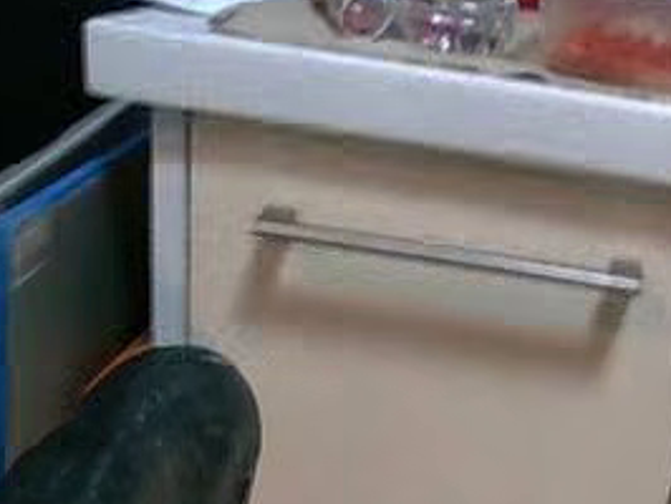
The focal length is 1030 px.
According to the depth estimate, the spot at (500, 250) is 0.491 m from the camera.
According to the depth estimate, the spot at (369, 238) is 0.498 m from the camera.
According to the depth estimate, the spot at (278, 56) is 0.484 m from the camera.
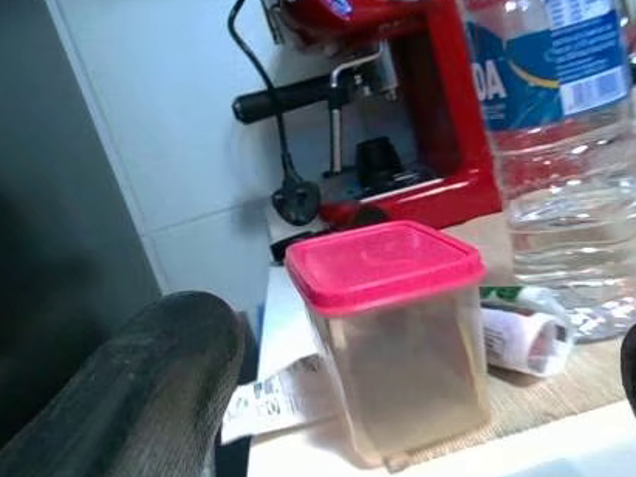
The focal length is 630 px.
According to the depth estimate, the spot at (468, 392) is 0.226 m from the camera.
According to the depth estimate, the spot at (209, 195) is 0.692 m from the camera.
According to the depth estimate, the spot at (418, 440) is 0.228 m from the camera.
